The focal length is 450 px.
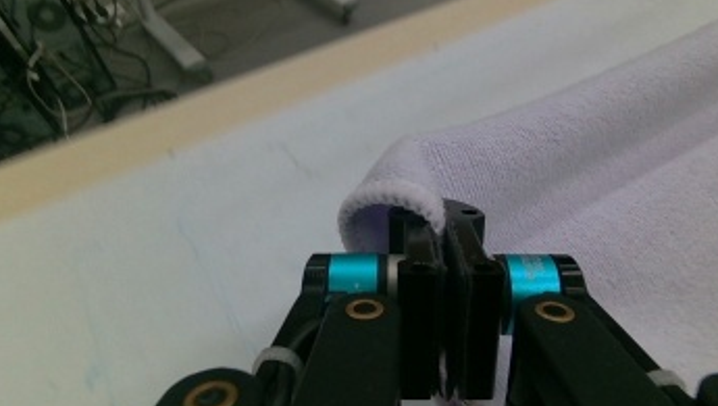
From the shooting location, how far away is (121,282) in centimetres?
21.9

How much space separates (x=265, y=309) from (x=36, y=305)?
0.106 meters

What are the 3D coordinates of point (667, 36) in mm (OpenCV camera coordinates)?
(234, -126, 329)

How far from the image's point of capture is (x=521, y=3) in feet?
1.302

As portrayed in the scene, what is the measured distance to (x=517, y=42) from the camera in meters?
0.334

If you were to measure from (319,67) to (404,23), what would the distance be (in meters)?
0.100

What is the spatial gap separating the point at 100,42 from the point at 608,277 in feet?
6.003

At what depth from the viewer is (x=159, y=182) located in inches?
10.27

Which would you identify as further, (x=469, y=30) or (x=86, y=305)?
(x=469, y=30)

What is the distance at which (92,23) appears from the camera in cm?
167.1

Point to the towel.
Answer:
[675, 175]

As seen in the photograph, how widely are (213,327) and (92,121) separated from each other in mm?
1357

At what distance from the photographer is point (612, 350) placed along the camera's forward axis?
60 millimetres

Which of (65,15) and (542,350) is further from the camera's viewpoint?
(65,15)

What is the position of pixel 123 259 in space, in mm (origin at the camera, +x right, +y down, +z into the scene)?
(-115, 28, 228)

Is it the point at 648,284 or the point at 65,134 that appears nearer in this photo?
the point at 648,284

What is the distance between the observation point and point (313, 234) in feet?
0.752

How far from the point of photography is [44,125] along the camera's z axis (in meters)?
1.303
